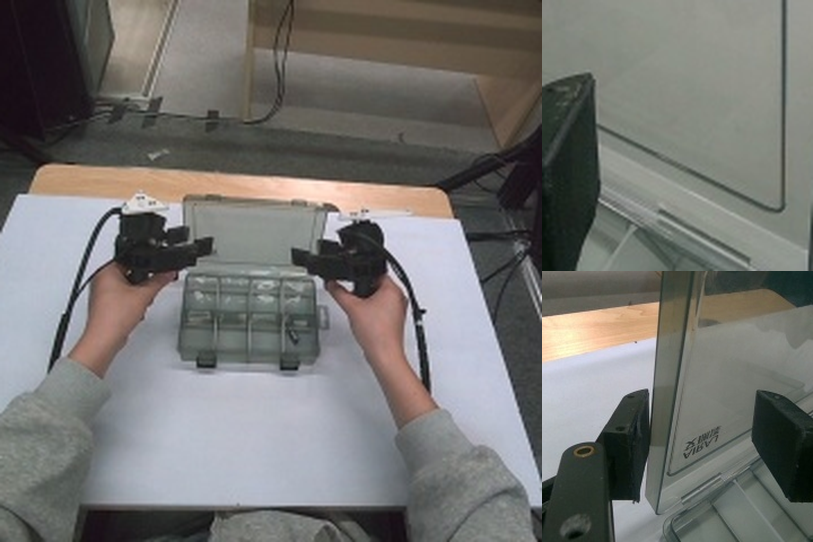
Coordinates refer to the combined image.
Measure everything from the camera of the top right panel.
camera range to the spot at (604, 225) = 19.9 centimeters
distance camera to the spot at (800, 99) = 8.8 centimeters
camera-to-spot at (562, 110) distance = 8.5 centimeters
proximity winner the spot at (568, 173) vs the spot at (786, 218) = The spot at (568, 173)
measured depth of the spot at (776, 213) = 11.3 centimeters
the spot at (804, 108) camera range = 8.8 centimeters
